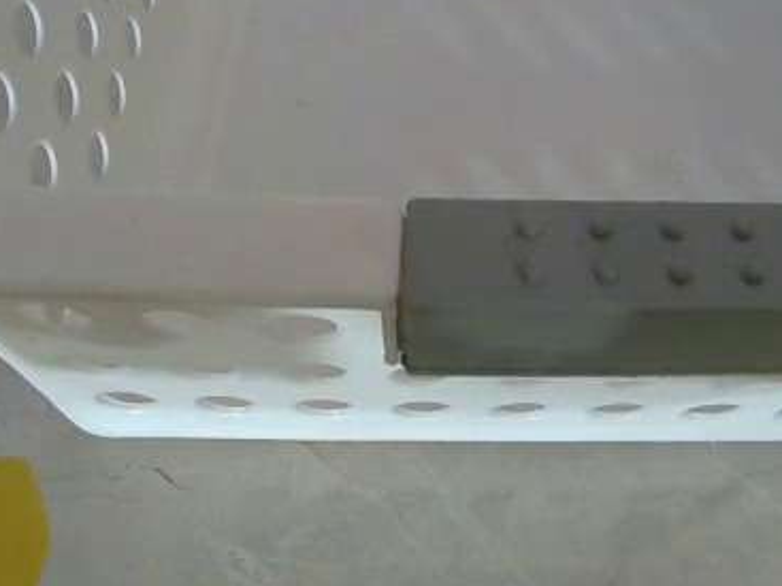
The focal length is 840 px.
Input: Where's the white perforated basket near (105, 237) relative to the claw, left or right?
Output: left
